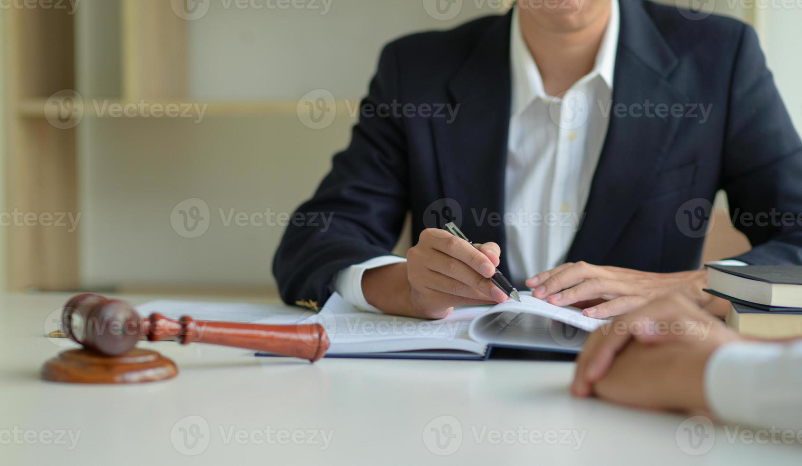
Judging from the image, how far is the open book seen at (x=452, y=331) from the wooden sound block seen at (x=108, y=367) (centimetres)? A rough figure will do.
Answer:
36 centimetres
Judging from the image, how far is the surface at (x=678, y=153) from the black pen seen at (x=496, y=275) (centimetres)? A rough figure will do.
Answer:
53 centimetres
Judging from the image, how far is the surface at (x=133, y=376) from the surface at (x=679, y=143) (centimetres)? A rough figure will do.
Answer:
93 centimetres
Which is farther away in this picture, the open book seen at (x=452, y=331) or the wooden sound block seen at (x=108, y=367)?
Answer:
the open book
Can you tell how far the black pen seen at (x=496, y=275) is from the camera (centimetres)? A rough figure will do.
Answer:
121 centimetres
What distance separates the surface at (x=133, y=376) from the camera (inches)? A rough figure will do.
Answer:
39 inches
